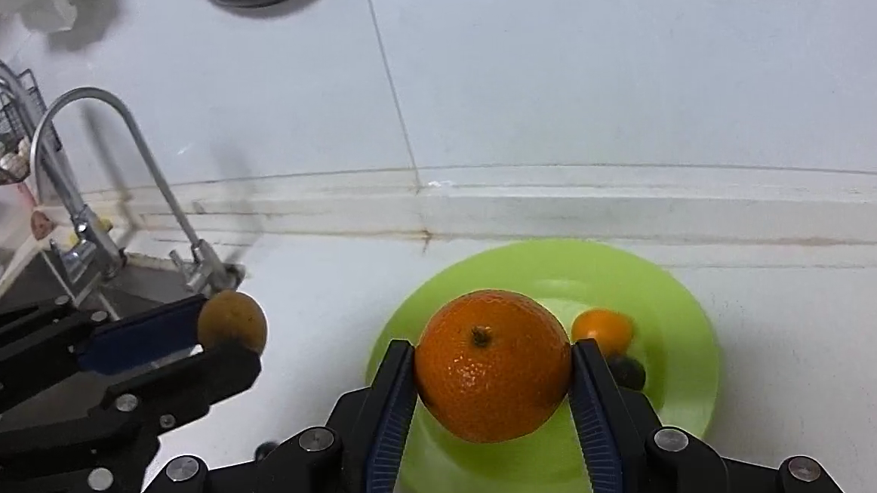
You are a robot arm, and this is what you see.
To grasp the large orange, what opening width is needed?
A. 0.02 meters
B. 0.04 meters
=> B.
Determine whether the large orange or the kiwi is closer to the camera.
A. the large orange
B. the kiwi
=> A.
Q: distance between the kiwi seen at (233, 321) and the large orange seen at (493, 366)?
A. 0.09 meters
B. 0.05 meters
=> A.
